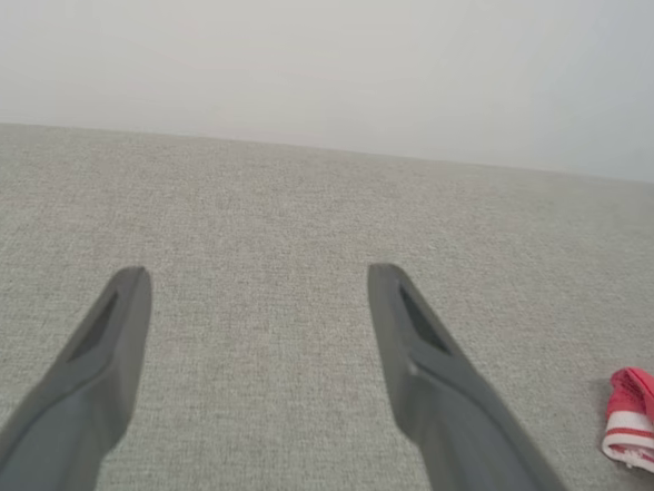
From the viewpoint of this photo, the spot at pixel (332, 406) is 0.250 meters away.
The additional distance from the camera to the spot at pixel (598, 133), beyond the spot at pixel (584, 452), is 0.489 meters.
In camera coordinates, the spot at pixel (503, 274) has a depth of 0.338 meters.
Relative to the camera, the spot at pixel (316, 47) sits at a depth of 0.619 meters.
